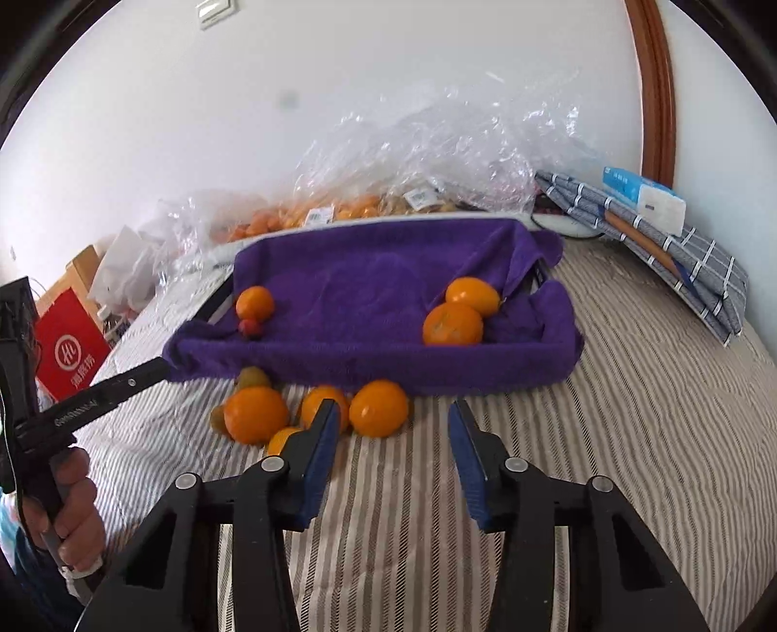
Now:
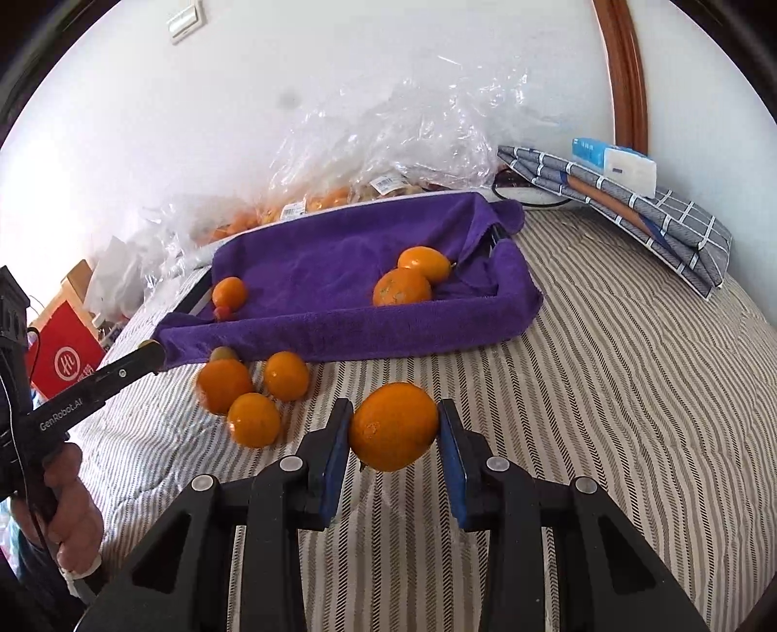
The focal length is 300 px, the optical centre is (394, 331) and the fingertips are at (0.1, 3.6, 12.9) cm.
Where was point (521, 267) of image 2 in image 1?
[568, 310]
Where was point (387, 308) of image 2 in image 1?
[442, 347]
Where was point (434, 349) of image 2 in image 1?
[485, 389]
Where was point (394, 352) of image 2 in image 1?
[442, 389]
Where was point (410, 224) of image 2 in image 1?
[448, 246]
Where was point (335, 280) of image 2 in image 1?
[371, 301]
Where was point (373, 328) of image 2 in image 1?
[423, 364]
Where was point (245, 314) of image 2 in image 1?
[273, 329]
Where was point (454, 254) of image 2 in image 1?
[498, 287]
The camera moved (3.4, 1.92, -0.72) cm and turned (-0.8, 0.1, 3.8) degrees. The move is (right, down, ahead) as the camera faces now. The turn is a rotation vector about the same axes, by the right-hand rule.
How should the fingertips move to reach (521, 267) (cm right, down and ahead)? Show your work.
Match in image 1: (568, 310)
Lens distortion: too large to triangulate
Depth by eye ≈ 19.3 cm
Right of the camera ≈ 8.9 cm
Down from the camera ≈ -4.4 cm
From the fingertips = (right, down, depth) - fingertips = (8.9, -4.4, 19.3) - (0.1, 3.6, 12.9) = (8.8, -8.0, 6.4) cm
If I closed now, would that point be between the fingertips? no
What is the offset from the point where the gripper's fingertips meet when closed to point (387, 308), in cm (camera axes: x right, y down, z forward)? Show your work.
Match in image 1: (442, 347)
Lens distortion: small
With the camera's turn undone = (442, 347) rotated by (0.8, -0.1, -3.8) degrees = (442, 340)
Parallax in x = 442 - 387 = 55 px
Pixels from centre = 442 - 394 = 48 px
Depth = (focal length × move right - pixels from centre × move ahead) / parallax = (300 × 3.4 - 48 × (-0.72)) / 55 = (1020 - (-34.56)) / 55 = 1054.56 / 55 = 19.2 cm
Right of the camera = (x - centre x) × depth / focal length = (387 - 394) × 19.2 / 300 = -0.4 cm
Down from the camera = (y - centre y) × depth / focal length = (308 - 331) × 19.2 / 300 = -1.5 cm
From the fingertips = (right, down, depth) - fingertips = (-0.4, -1.5, 19.2) - (0.1, 3.6, 12.9) = (-0.5, -5.1, 6.3) cm
If I closed now, would that point be between the fingertips? no
